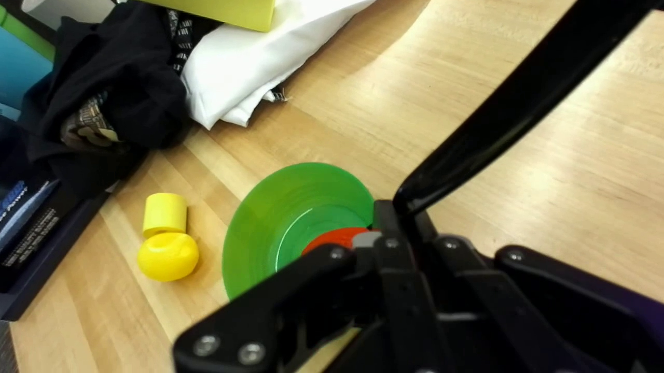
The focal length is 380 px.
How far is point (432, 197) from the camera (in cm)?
13.3
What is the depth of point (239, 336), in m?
0.084
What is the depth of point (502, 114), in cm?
10.0
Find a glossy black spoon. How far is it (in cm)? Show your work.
Position in the image: (511, 111)
Endpoints: (503, 81), (541, 120)
Span in pixels = √((541 − 503)² + (120 − 81)²) = 54 px
Actual span ≈ 1.4 cm
Distance from the camera = focal length × actual span ÷ span in pixels = 380 × 1.4 ÷ 54 = 9.9 cm
